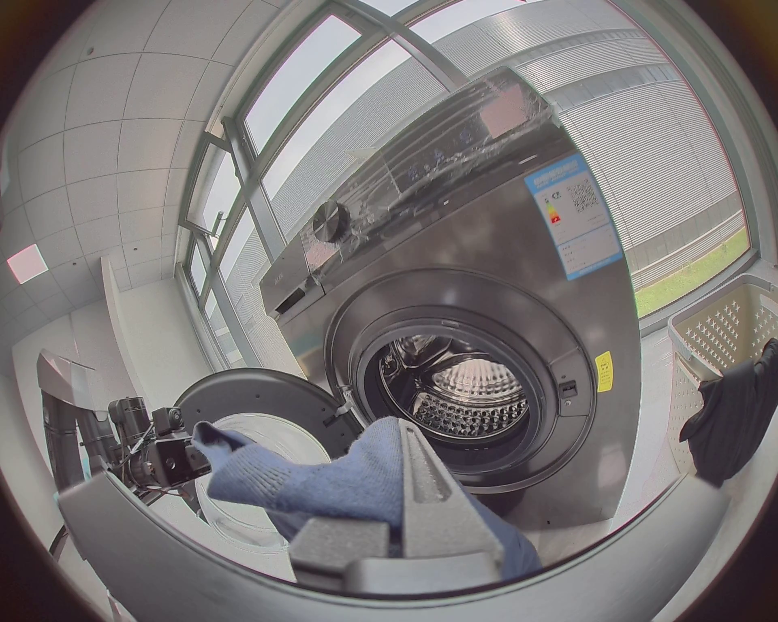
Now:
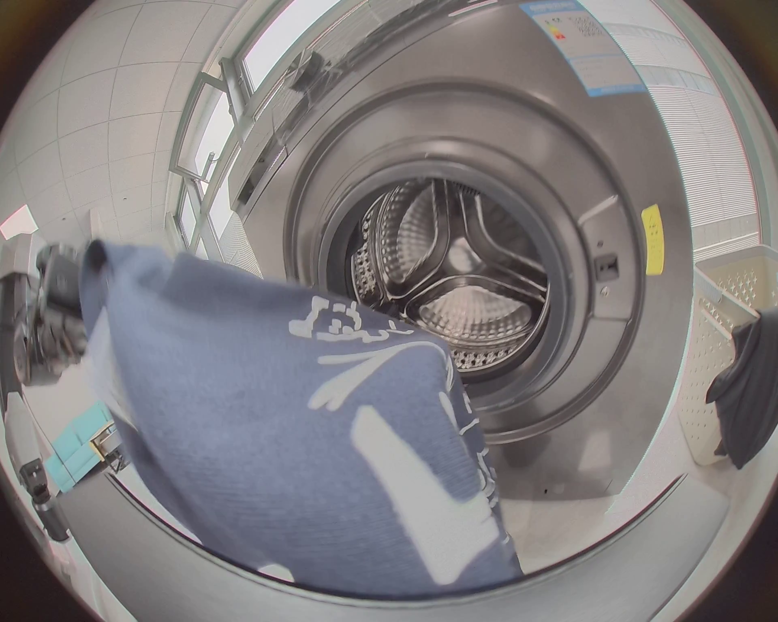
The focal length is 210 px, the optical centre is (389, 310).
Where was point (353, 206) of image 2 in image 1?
[384, 344]
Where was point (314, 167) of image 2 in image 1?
[348, 308]
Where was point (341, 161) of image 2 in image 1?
[371, 309]
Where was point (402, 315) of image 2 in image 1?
[418, 381]
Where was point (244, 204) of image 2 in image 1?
[281, 314]
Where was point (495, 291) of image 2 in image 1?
[496, 363]
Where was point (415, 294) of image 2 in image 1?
[429, 365]
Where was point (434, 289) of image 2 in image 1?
[445, 361]
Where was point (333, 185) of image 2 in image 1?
[365, 324]
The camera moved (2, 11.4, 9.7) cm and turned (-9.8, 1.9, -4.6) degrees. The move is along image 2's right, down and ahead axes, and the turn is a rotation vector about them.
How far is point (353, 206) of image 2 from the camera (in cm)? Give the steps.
Match in image 1: (384, 344)
Lens distortion: too large to triangulate
Depth: about 22.3 cm
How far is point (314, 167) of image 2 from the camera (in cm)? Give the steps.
Match in image 1: (348, 308)
Lens distortion: too large to triangulate
Depth: about 22.3 cm
